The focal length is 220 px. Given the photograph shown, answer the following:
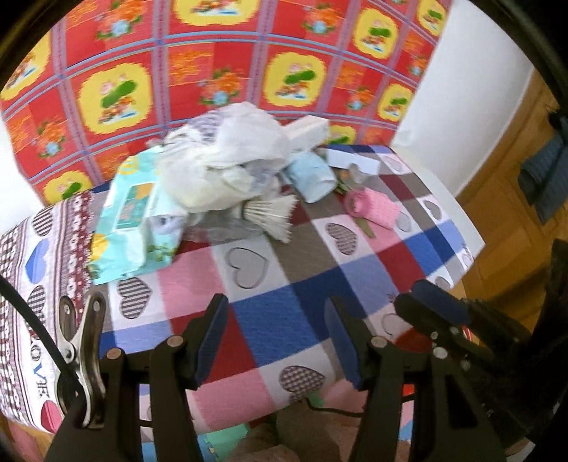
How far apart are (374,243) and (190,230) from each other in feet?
0.88

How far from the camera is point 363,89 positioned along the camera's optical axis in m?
0.35

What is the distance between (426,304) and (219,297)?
0.12 meters

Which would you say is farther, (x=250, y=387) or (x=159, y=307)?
(x=159, y=307)

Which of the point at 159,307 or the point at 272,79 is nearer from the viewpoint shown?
the point at 159,307

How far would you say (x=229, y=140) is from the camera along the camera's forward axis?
0.737ft

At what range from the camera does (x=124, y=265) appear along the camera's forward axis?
0.21 metres

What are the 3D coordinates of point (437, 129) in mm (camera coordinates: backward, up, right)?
(-544, 412, 590)

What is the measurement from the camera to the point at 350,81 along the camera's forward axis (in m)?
0.33

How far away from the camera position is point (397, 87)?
356mm

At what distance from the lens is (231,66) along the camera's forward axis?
24.1 cm

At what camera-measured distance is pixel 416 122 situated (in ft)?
1.59

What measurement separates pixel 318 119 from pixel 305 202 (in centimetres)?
16.7

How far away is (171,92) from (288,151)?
20.2cm

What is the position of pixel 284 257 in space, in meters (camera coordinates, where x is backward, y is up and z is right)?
(-0.278, -0.018, 0.012)

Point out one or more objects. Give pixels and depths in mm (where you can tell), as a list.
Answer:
- crumpled white plastic bag (227, 160): 222 mm
- metal clip (82, 341)
- teal wipes packet (131, 217): 240 mm
- shuttlecock (273, 217): 251 mm

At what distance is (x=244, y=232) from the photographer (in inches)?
11.10
